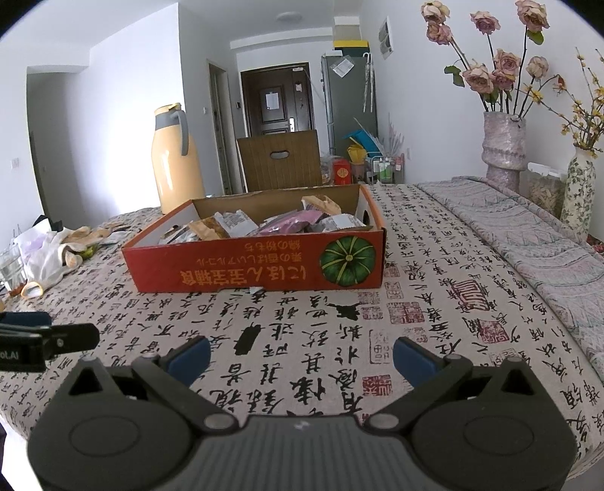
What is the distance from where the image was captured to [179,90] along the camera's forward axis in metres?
2.276

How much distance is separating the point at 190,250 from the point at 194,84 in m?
3.275

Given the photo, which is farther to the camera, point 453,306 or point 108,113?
point 108,113

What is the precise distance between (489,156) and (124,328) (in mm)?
855

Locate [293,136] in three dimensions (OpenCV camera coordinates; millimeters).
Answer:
(-45, -673, 1279)

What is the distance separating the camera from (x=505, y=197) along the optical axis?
0.525 m

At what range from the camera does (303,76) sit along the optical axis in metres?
3.969

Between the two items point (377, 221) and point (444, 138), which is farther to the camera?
point (444, 138)

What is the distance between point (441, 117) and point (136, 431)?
1569 millimetres

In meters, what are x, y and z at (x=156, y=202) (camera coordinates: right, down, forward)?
(-1.703, -0.823, 2.892)

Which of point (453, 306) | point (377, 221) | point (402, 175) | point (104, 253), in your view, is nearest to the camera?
point (453, 306)

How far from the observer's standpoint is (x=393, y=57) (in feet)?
5.491

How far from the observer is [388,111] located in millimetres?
2199

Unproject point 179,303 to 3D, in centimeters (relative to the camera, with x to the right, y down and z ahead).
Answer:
(-15.2, 3.8, 32.0)

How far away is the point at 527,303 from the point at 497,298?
42 millimetres

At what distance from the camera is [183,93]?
7.558 ft

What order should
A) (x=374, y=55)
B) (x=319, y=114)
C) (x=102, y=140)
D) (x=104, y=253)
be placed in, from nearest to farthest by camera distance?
(x=104, y=253) → (x=374, y=55) → (x=102, y=140) → (x=319, y=114)

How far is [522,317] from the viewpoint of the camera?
227 mm

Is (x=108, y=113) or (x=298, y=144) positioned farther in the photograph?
(x=108, y=113)

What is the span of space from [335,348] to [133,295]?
0.960 ft

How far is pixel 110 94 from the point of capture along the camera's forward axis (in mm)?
2205

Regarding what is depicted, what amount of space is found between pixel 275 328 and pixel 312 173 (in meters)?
1.205

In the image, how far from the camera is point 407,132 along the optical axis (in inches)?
70.60
